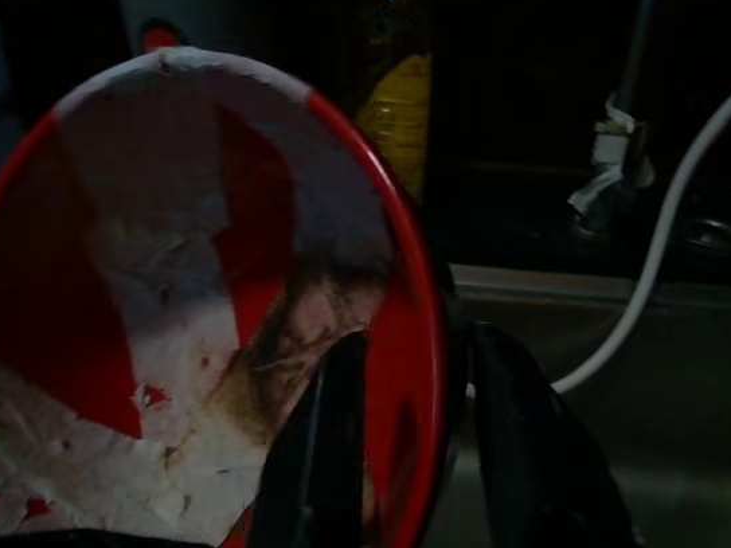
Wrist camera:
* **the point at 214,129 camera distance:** 151 millimetres
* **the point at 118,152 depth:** 159 millimetres
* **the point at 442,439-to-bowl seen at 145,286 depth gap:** 90 millimetres
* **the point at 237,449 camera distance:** 179 millimetres
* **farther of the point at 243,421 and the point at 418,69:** the point at 418,69
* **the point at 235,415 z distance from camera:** 180 millimetres
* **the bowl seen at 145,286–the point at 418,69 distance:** 345 millimetres
